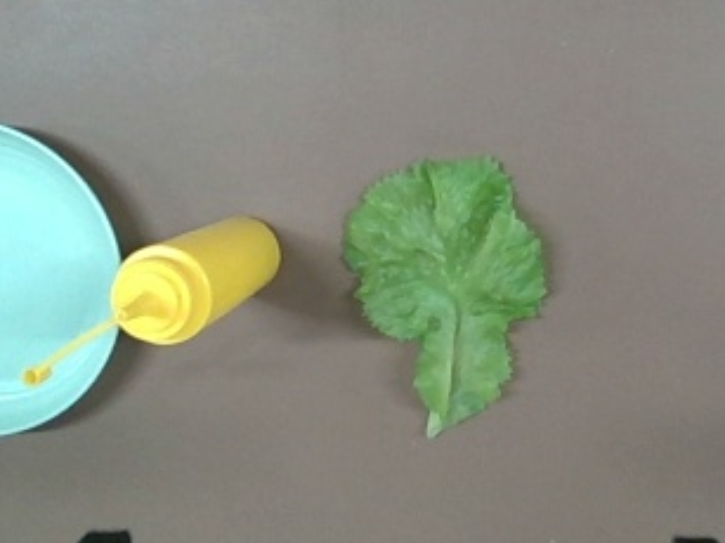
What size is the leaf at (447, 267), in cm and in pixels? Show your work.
Real span ≈ 14.3 cm
Endpoints: (399, 170), (504, 381)
Span in pixels = √((504 − 399)² + (381 − 170)²) = 236 px
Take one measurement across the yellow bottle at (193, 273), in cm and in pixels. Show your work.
Real span ≈ 4.5 cm
Endpoints: (181, 237), (210, 322)
Span in pixels = √((210 − 181)² + (322 − 237)²) = 90 px
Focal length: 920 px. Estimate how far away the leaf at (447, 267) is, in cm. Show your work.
Distance from the camera = focal length × real span ÷ span in pixels = 920 × 14.3 ÷ 236 = 55.7 cm
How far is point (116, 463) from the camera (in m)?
0.593
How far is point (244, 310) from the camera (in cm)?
57.4
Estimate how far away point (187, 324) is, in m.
0.427
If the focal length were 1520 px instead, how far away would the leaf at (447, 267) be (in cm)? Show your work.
Distance from the camera = focal length × real span ÷ span in pixels = 1520 × 14.3 ÷ 236 = 92.1 cm
